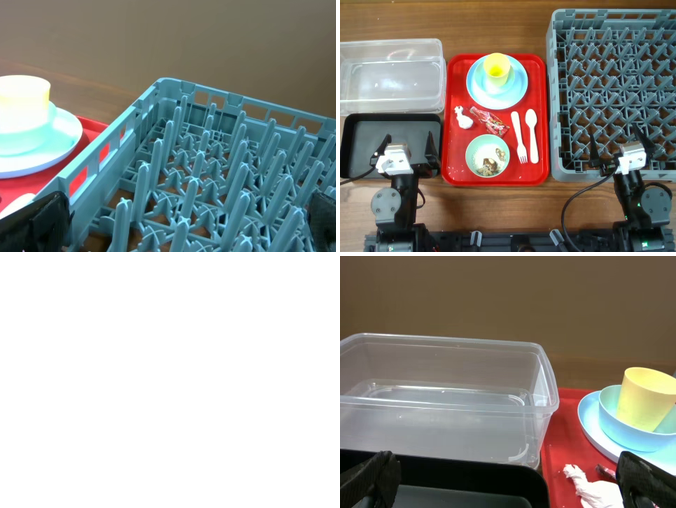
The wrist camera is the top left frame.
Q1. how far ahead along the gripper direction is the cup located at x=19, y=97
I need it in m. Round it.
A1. 0.23 metres

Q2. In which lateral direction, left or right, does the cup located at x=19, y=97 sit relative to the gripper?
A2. left

